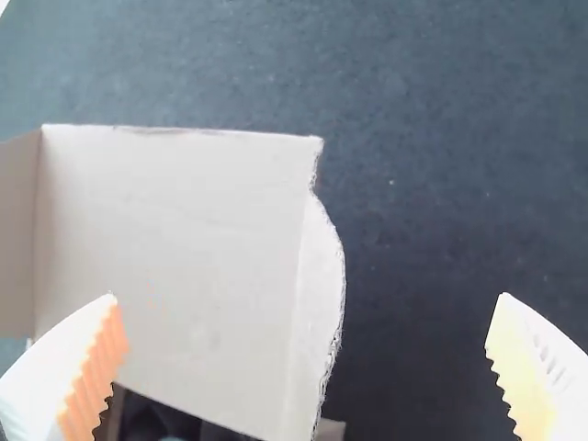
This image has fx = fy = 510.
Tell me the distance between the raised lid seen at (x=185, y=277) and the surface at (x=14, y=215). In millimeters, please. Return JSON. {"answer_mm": 111}
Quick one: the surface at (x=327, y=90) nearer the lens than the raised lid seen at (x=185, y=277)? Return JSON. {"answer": false}
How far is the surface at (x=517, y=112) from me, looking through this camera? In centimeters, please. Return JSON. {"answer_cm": 29.9}
